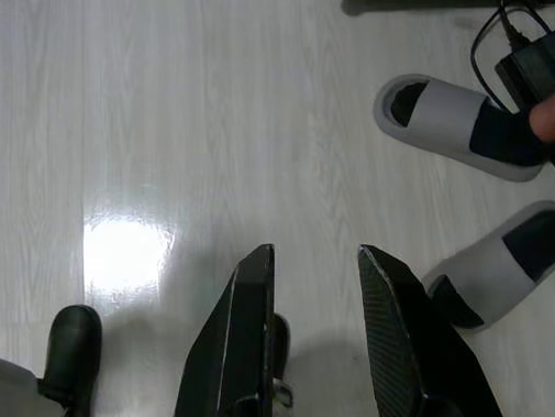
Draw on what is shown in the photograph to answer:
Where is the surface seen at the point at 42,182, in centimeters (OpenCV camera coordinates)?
(-34.3, -3.9, 65.3)

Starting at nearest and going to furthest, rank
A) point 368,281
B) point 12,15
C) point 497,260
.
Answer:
point 368,281, point 497,260, point 12,15

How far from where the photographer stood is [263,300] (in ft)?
0.268

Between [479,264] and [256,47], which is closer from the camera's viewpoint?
[479,264]

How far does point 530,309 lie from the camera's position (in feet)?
2.146

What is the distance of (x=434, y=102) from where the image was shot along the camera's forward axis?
2.086 ft

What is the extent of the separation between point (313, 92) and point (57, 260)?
0.450m

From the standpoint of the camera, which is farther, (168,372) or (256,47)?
(256,47)

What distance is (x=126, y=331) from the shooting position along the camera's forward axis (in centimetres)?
62.4

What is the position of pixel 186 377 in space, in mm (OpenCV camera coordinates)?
(-15, 28, 73)

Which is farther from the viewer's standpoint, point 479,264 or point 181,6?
point 181,6

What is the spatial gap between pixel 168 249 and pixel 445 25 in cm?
56.3

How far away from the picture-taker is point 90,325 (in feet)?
1.995

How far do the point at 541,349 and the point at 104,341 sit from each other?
2.039ft

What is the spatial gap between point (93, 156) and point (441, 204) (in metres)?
0.522

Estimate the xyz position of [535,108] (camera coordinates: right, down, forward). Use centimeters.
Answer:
(35.4, -13.7, 60.1)

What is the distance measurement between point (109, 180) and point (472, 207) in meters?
0.541

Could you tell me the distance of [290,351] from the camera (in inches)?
24.69

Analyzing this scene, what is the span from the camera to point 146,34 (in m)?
0.696

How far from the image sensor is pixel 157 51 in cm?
69.2

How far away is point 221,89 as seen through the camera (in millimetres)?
684

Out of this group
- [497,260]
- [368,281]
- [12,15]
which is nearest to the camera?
[368,281]

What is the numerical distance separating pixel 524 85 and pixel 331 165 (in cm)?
32.3
